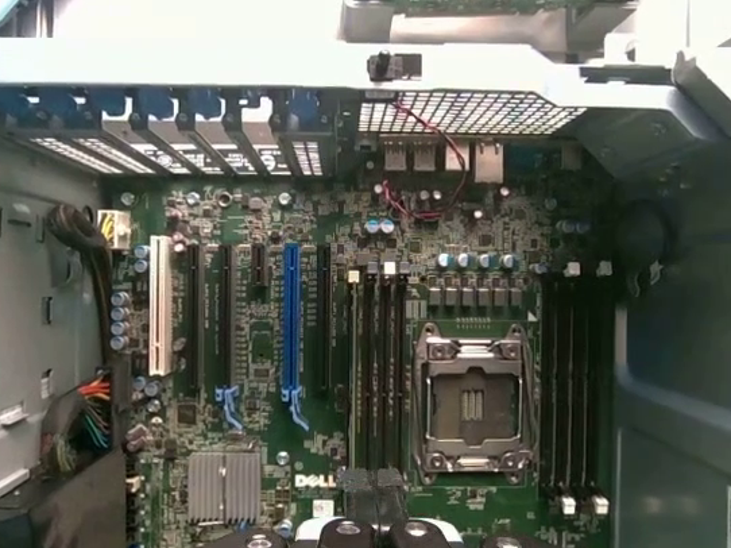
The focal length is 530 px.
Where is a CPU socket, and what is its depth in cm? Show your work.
Pixel: (474, 416)
Edges: (472, 471), (476, 339)
Apparent size = √((476 - 472)² + (471 - 339)²) = 132 px
True size ≈ 8.4 cm
Distance = focal length × true size / apparent size = 530 × 8.4 / 132 = 33.7 cm
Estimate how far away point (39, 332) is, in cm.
27.3
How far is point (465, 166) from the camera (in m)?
0.31
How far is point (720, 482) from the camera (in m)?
0.25
